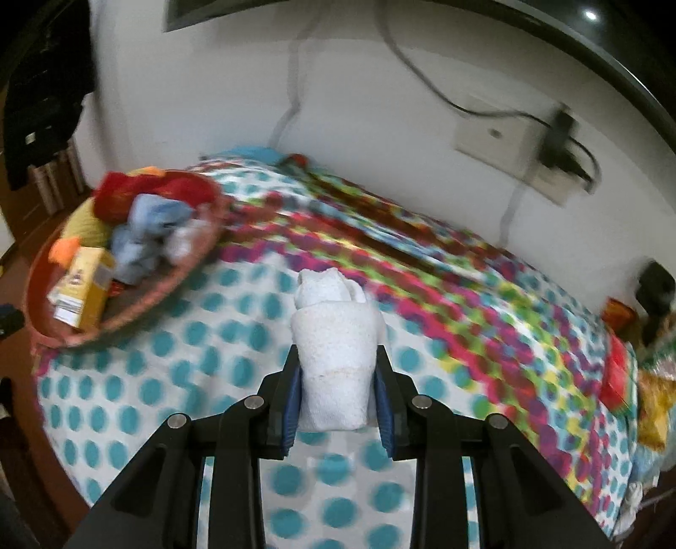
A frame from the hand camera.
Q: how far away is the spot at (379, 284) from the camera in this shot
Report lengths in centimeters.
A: 28.3 cm
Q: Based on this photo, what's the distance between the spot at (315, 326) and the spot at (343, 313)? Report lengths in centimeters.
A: 1.3 cm
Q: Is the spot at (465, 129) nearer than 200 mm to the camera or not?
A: no
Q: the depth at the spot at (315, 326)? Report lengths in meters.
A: 0.105 m
